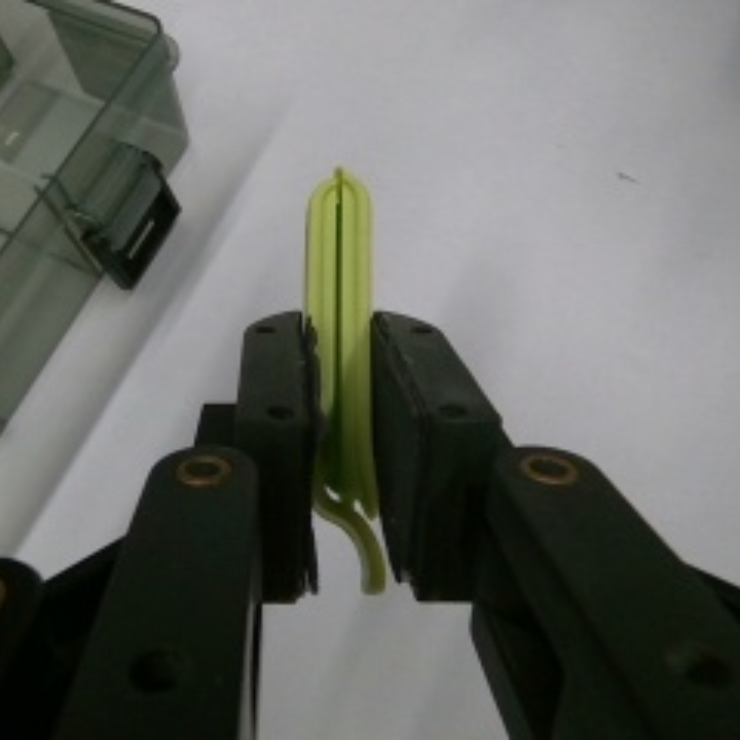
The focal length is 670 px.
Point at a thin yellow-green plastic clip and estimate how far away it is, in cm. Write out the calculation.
Pixel: (343, 497)
Opposite edges: (335, 174), (348, 534)
Size in pixels = sqrt((348 - 335)^2 + (534 - 174)^2) = 360 px
True size ≈ 5.2 cm
Distance from the camera = focal length * true size / size in pixels = 670 * 5.2 / 360 = 9.7 cm
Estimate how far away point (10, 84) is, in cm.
20.1
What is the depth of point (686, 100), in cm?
18.8
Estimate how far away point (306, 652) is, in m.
0.146
